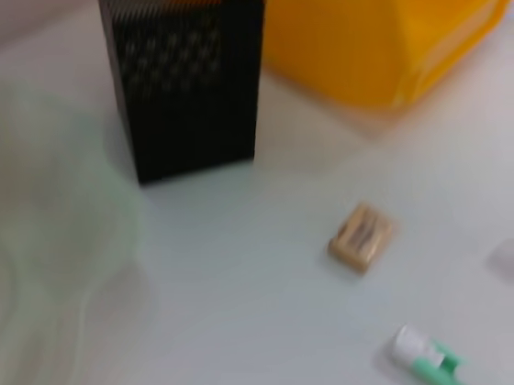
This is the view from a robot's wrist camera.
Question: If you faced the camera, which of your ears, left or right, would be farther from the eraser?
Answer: right

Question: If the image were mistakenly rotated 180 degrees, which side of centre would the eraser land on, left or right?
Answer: left

